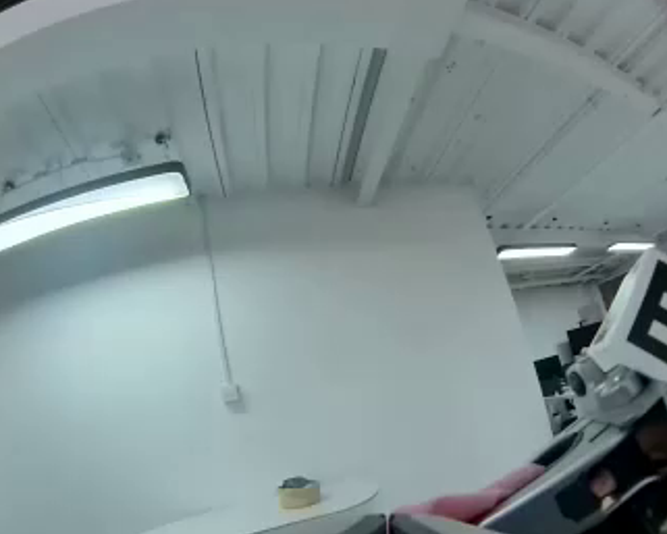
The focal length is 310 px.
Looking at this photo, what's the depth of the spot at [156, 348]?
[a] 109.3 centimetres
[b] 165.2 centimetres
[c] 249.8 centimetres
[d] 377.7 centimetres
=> b
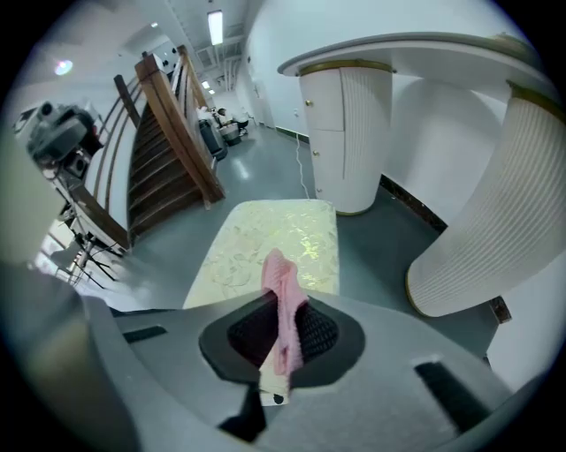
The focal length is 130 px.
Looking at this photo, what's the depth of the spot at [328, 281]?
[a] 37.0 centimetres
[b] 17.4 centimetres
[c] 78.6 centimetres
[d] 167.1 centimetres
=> b
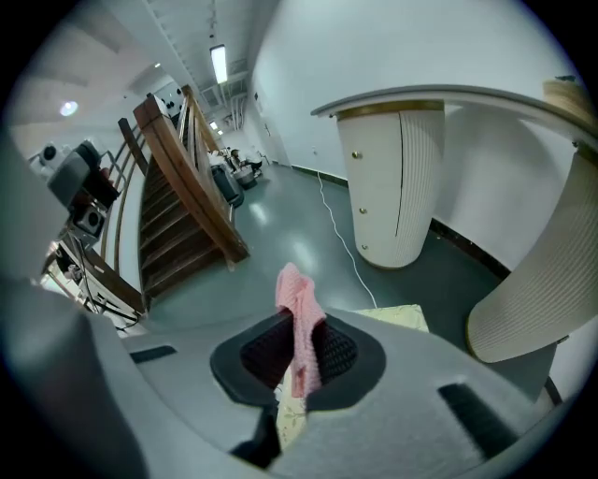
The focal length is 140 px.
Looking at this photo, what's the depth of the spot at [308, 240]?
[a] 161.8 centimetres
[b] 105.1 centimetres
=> b
